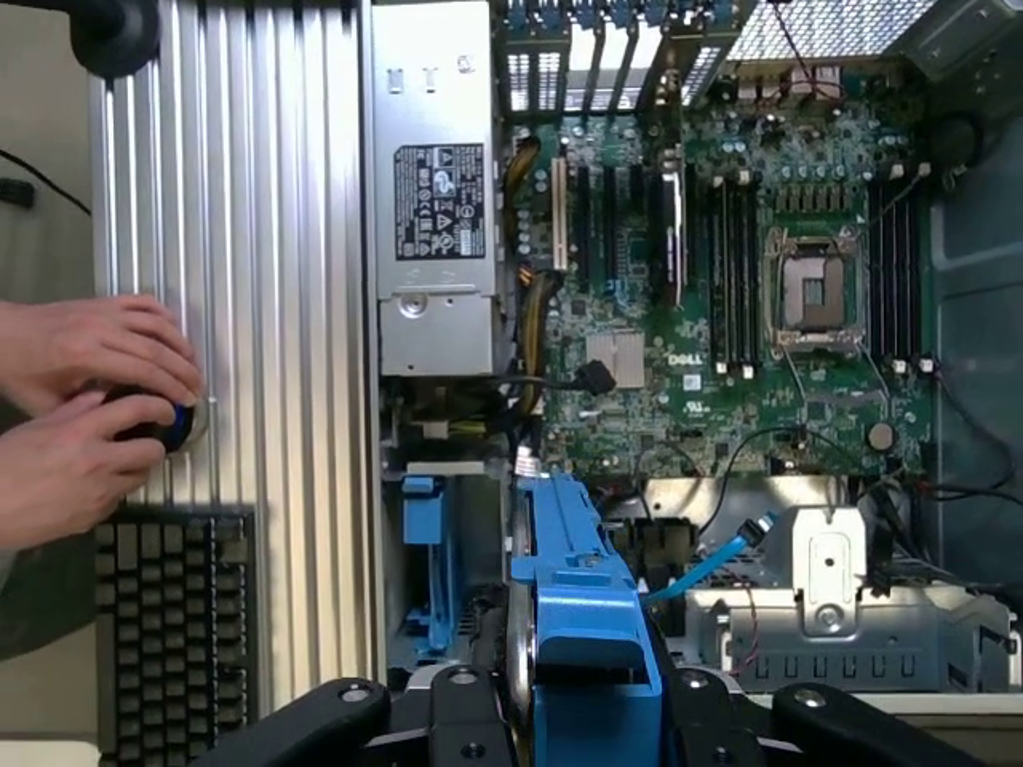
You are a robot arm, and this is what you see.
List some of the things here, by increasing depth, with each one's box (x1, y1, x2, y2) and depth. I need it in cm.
green motherboard: [516, 101, 933, 476]; 42.4 cm
black RAM module: [868, 179, 924, 361]; 48.5 cm
black keyboard: [96, 508, 256, 767]; 49.6 cm

